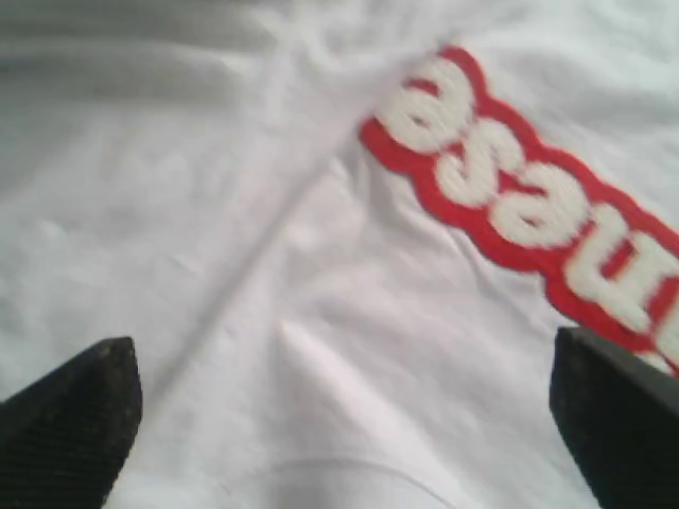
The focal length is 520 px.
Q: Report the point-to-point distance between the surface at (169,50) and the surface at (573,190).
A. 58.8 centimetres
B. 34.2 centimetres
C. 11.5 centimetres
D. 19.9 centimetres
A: D
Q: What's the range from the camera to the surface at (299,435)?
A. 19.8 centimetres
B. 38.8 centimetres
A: A
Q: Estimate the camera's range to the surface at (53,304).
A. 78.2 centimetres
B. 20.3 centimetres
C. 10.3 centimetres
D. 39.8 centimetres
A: B
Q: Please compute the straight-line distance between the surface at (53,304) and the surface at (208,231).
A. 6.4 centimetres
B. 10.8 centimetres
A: A
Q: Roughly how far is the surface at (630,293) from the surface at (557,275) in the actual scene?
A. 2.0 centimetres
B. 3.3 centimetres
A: B
